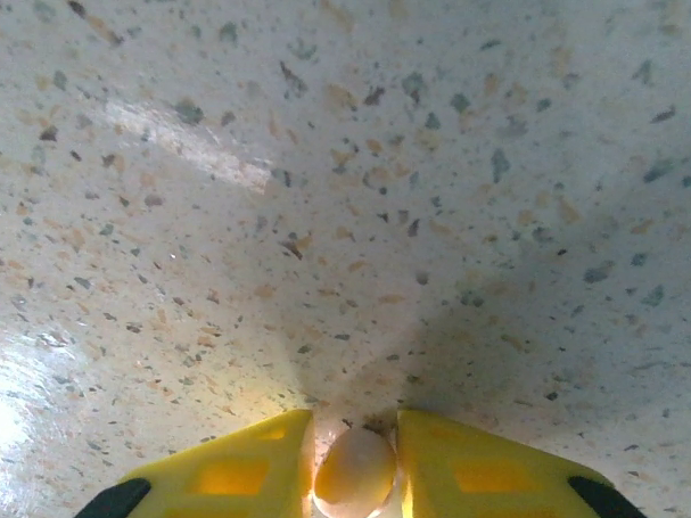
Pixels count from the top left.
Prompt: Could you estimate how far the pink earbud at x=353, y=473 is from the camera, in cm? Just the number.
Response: 8.5

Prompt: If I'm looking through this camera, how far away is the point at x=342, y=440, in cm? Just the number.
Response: 9.0

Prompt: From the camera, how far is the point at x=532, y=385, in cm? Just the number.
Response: 8.0

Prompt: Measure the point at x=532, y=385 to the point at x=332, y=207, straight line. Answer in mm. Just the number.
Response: 49

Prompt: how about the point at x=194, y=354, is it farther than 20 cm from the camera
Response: No.

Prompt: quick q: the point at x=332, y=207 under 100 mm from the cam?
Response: Yes.

